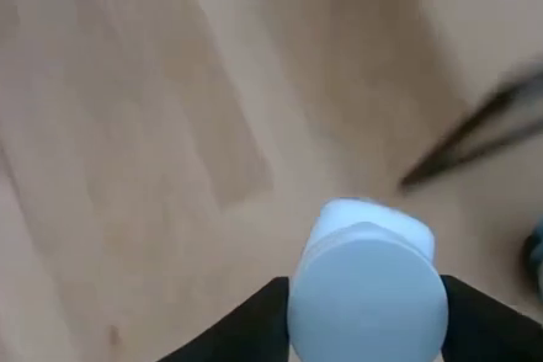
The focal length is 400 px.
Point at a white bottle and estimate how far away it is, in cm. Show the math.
Pixel: (366, 302)
Edge pixels: (290, 296), (446, 296)
Apparent span = 446 - 290 = 156 px
Physical span: about 3.6 cm
Depth = focal length * physical span / apparent span = 400 * 3.6 / 156 = 9.2 cm
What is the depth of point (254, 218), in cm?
32.2
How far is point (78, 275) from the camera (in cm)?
30.4
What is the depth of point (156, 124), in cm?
32.2
